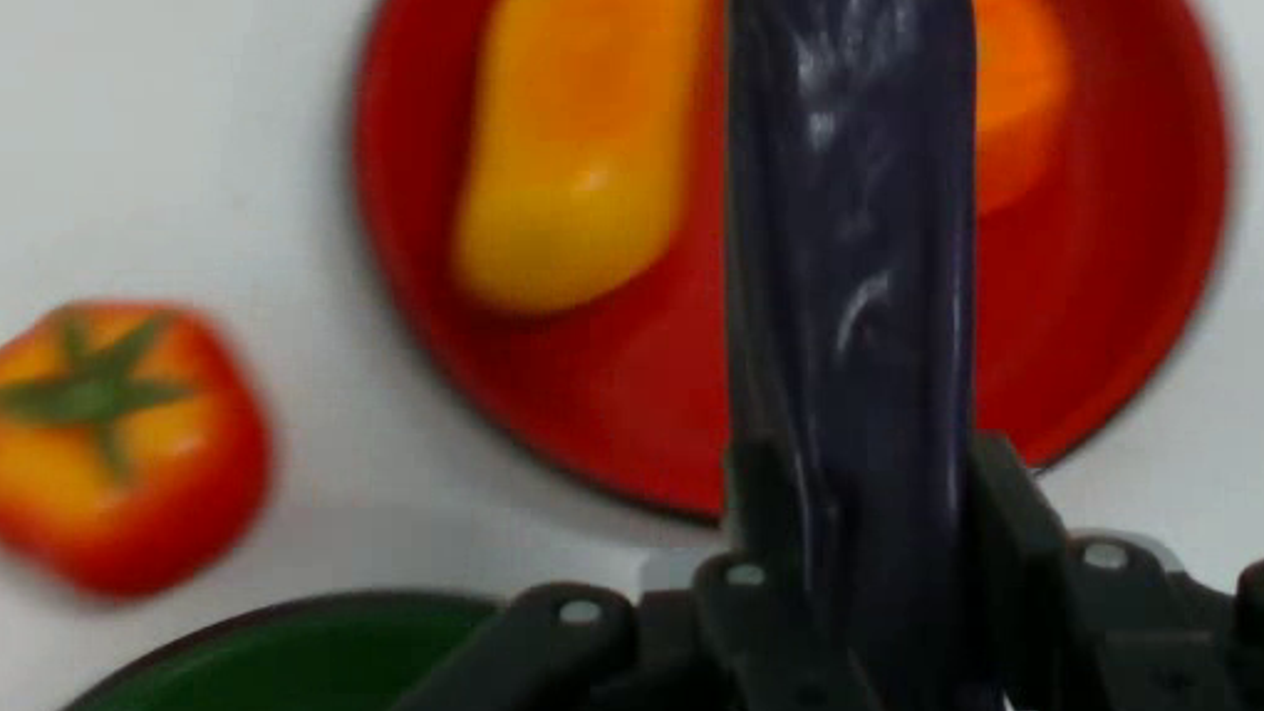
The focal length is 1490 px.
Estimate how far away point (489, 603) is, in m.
0.379
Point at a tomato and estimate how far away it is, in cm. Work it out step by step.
Location: (117, 439)
Edge pixels: (117, 303), (117, 598)
Apparent size = 598 − 303 = 295 px
True size ≈ 7.9 cm
Distance = focal length × true size / apparent size = 1490 × 7.9 / 295 = 39.9 cm
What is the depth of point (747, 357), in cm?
18.4
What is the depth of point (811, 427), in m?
0.175
